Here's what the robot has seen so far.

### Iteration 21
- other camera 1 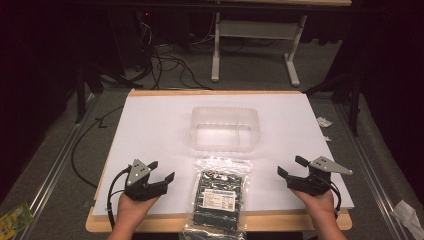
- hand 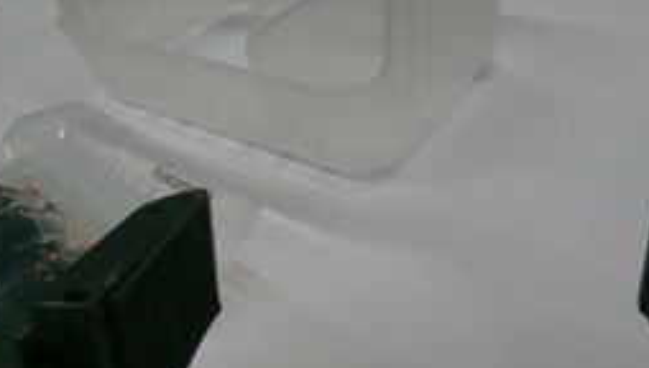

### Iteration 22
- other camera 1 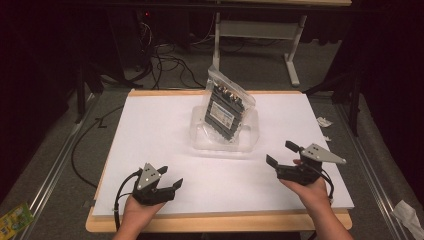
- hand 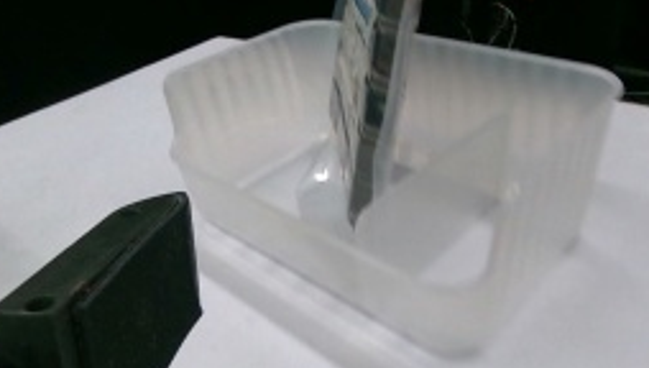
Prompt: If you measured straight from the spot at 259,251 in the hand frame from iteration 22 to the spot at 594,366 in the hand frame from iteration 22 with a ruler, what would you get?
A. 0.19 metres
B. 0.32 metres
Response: A

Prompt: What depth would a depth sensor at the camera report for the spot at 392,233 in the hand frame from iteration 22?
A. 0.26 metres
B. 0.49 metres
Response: A

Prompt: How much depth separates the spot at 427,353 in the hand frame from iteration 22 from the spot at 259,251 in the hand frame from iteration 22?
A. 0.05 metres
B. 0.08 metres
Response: B

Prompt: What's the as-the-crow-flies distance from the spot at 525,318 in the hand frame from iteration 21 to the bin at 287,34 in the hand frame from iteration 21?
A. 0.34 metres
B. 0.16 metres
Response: B

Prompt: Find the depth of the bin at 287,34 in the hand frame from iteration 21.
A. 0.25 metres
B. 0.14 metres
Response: A

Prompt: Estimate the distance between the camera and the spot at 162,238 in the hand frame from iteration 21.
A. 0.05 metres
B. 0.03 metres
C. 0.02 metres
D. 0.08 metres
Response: D

